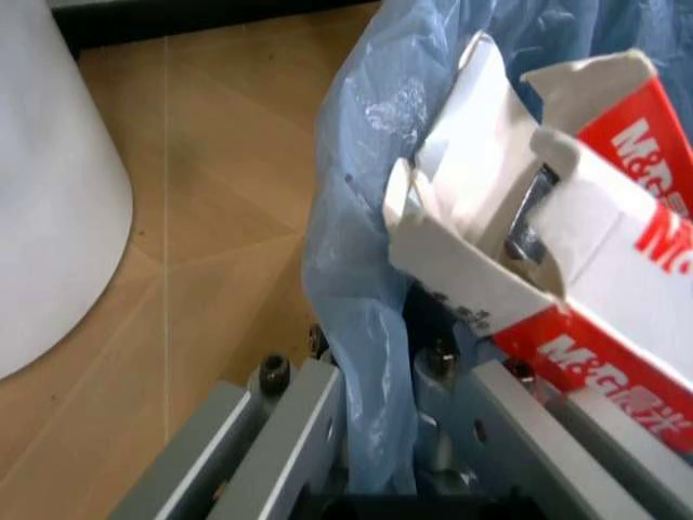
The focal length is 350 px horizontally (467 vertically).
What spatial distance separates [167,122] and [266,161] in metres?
0.195

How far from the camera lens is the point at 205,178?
57.5 cm

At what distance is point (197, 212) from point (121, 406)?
0.753 feet

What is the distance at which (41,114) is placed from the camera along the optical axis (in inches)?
13.75

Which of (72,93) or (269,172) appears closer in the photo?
(72,93)

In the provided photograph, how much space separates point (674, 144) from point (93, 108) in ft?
1.846

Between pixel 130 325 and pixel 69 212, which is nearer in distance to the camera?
pixel 69 212

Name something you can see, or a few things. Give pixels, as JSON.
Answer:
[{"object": "red-and-white carton", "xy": [585, 272]}]

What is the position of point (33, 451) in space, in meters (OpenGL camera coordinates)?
(-0.358, -0.163, -0.401)

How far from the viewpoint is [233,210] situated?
0.551m

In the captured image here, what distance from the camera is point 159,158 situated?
587mm

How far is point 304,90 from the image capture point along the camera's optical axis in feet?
2.206

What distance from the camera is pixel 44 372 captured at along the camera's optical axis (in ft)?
1.433

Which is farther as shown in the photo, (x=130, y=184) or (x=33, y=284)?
(x=130, y=184)

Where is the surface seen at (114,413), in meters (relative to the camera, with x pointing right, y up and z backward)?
(-0.278, -0.137, -0.422)

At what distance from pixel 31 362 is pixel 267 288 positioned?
301 millimetres

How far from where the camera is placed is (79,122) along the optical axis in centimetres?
40.8

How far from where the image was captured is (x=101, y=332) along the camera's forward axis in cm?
46.1
